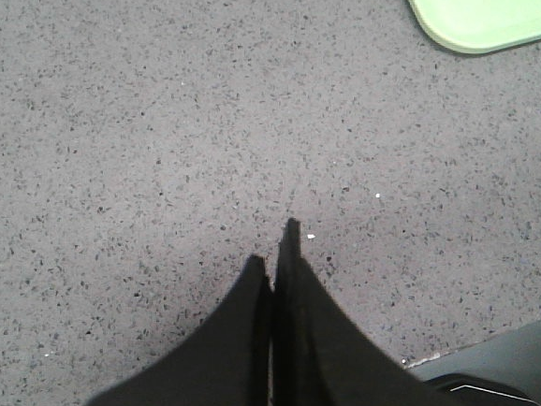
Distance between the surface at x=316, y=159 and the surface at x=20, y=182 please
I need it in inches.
Looks like 6.6 inches.

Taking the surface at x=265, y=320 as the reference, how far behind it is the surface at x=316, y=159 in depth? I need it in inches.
Something like 6.5 inches.

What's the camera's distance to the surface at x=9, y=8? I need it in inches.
Depth: 11.8 inches.

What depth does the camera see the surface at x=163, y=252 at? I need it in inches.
Roughly 9.8 inches from the viewpoint.

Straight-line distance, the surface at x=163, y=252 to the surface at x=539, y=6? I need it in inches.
11.4 inches or so.

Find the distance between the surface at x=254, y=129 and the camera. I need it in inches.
Estimated at 10.7 inches.

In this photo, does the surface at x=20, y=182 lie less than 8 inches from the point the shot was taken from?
no

